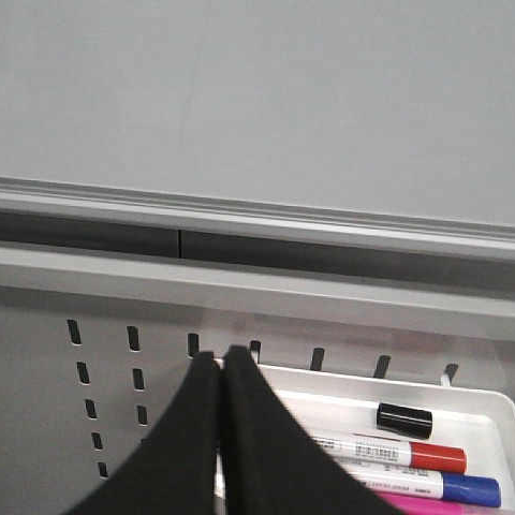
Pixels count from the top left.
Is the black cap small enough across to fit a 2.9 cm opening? yes
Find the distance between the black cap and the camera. 33.9 cm
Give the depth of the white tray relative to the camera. 34.3 cm
